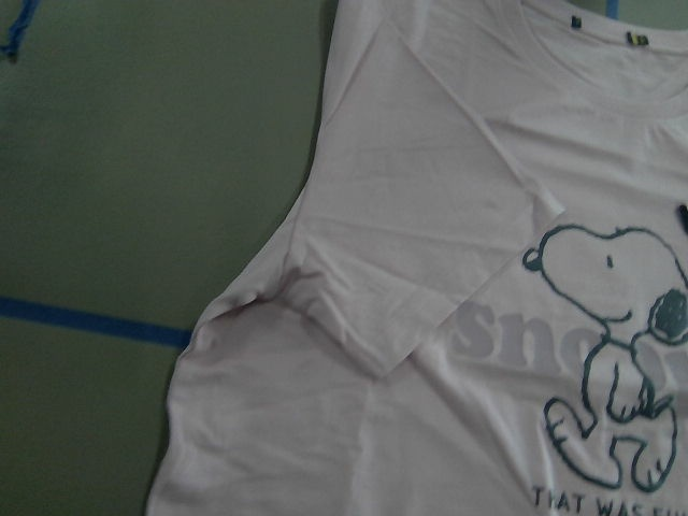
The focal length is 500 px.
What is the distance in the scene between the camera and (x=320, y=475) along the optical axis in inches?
10.15

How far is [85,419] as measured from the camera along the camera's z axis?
0.818 ft

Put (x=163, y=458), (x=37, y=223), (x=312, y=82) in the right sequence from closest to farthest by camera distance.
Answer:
(x=163, y=458)
(x=37, y=223)
(x=312, y=82)

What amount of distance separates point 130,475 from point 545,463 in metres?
0.221

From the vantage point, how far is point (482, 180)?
327 millimetres

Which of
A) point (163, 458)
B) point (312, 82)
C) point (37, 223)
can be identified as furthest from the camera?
point (312, 82)

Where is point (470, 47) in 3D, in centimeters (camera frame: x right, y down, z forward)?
(9.0, -15.2, 35.7)

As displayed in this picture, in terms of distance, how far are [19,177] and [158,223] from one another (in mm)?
80

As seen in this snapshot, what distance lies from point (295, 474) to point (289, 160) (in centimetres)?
18.0

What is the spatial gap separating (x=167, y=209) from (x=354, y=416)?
0.157m

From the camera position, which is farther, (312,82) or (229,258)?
(312,82)

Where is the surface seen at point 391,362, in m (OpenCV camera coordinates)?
(0.027, 0.057, 0.281)

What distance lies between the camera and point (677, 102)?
375 millimetres

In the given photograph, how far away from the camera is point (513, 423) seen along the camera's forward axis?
0.283 metres

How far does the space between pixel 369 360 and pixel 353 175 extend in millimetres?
114

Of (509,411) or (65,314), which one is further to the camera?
(509,411)

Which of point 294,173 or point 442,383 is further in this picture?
point 294,173

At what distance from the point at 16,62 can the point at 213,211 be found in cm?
15.0

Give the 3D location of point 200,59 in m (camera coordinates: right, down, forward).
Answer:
(-0.092, -0.128, 0.319)

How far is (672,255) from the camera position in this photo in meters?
0.335

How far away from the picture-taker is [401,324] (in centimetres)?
28.9

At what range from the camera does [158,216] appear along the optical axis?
0.285 meters

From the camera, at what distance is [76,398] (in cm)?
25.2
